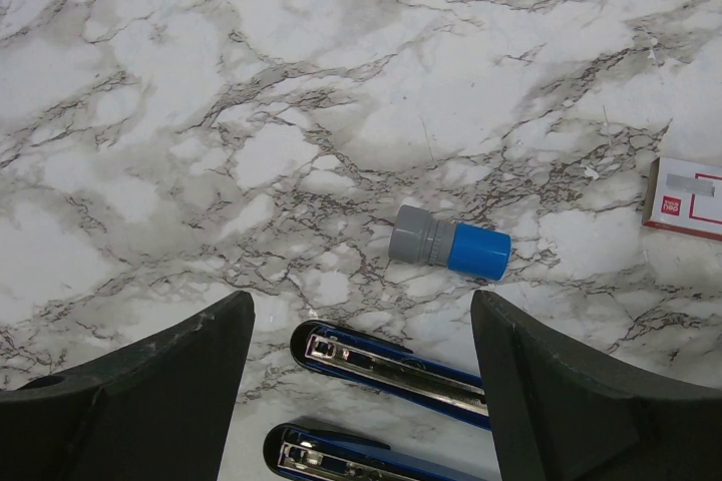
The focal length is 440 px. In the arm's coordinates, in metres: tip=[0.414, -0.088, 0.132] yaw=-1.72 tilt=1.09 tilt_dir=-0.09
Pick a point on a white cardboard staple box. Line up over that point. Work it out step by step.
White cardboard staple box: pixel (713, 202)
Where the gripper would land: (394, 317)
Gap right in the picture ≈ 0.181 m
Gap up in the picture ≈ 0.060 m
Picture right, in the arm's axes = (cos(yaw), sin(yaw)) = (cos(-1.72), sin(-1.72)) = (-0.149, -0.989)
Picture up, in the arm's axes = (-sin(yaw), cos(yaw)) = (0.989, -0.149)
Move = gap right × picture right + gap up × picture up = 0.181 × (-0.149, -0.989) + 0.060 × (0.989, -0.149) = (0.032, -0.188) m
Target = tip + move = (0.414, -0.088) + (0.032, -0.188) = (0.446, -0.276) m
Distance to move = √(0.032² + (-0.188)²) = 0.191 m
Lined up to begin with (within 0.02 m)? 0.191 ≥ 0.02, so no
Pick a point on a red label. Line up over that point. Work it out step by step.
Red label: pixel (672, 202)
Where the gripper would land: (394, 317)
Gap right in the picture ≈ 0.159 m
Gap up in the picture ≈ 0.060 m
Picture right, in the arm's axes = (cos(yaw), sin(yaw)) = (cos(-1.72), sin(-1.72)) = (-0.149, -0.989)
Picture up, in the arm's axes = (-sin(yaw), cos(yaw)) = (0.989, -0.149)
Move = gap right × picture right + gap up × picture up = 0.159 × (-0.149, -0.989) + 0.060 × (0.989, -0.149) = (0.036, -0.166) m
Target = tip + move = (0.414, -0.088) + (0.036, -0.166) = (0.450, -0.254) m
Distance to move = √(0.036² + (-0.166)²) = 0.170 m
Lined up to begin with (within 0.02 m)? 0.170 ≥ 0.02, so no
